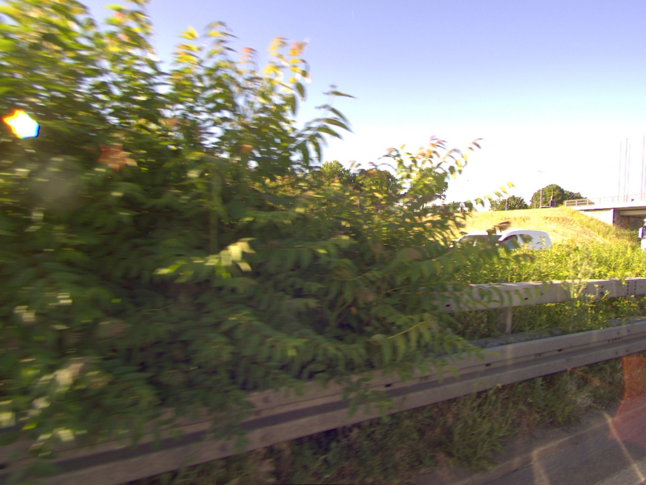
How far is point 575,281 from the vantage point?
3732 mm

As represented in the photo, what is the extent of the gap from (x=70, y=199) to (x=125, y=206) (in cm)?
21

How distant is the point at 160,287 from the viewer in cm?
200

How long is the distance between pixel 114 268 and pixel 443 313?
177cm

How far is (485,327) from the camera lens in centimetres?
350

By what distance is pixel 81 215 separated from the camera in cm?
166

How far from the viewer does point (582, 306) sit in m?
3.77

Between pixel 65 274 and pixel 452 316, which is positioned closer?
pixel 65 274

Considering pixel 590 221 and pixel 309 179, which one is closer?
pixel 309 179

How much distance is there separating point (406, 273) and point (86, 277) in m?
1.69

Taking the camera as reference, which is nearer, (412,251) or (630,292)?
(412,251)

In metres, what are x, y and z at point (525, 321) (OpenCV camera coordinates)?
(2.10, 0.79, 4.13)

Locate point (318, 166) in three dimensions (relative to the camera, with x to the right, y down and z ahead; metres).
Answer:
(-0.02, -0.38, 2.06)

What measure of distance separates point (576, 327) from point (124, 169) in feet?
12.7

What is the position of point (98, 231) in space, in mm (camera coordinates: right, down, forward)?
(-1007, -48, 1768)

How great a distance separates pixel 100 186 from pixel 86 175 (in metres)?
0.15

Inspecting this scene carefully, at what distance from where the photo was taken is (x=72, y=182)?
156 cm

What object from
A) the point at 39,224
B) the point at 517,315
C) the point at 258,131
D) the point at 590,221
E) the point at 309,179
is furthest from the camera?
the point at 590,221

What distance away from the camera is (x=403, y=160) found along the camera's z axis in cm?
268

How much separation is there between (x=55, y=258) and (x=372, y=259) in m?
1.61

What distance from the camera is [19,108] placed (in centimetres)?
169

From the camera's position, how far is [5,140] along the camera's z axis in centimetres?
170

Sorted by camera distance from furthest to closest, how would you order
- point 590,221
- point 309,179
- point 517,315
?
point 590,221 → point 517,315 → point 309,179
